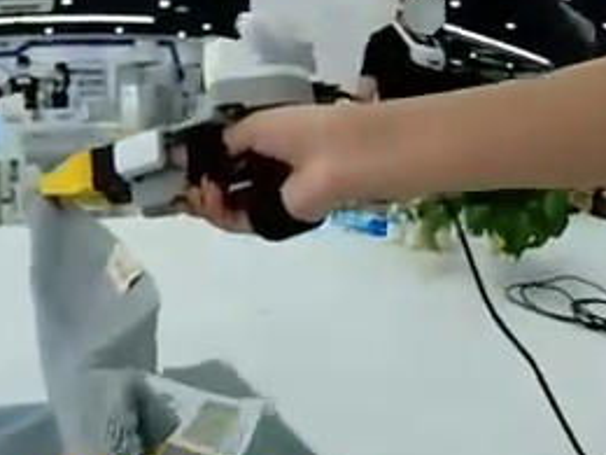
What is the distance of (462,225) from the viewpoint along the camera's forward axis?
0.988m

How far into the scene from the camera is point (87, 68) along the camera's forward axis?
5.419 m

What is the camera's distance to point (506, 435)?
1.492 ft

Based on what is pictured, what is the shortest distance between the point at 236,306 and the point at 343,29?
3272 millimetres

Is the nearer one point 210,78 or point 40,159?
point 210,78

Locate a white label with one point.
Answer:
(217, 423)

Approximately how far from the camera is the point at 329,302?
0.760 m

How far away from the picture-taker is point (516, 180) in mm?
244

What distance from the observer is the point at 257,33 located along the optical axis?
0.989 feet

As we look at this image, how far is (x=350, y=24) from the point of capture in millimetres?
3561

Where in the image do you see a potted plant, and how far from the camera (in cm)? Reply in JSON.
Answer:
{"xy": [495, 220], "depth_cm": 88.4}

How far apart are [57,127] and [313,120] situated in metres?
2.845

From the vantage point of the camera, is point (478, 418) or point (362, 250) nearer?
point (478, 418)

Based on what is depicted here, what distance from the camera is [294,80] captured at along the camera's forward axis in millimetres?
303

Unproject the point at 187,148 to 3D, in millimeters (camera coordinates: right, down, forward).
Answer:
(-68, -48, 289)

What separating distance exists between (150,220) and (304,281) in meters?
0.482

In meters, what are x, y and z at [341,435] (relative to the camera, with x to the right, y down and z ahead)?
(0.045, 0.191, 0.439)

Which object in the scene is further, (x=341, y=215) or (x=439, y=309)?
(x=341, y=215)

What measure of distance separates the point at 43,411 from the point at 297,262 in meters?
0.591

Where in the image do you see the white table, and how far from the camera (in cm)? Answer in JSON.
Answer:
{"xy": [397, 346], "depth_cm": 63.6}

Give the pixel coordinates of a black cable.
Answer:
[560,418]
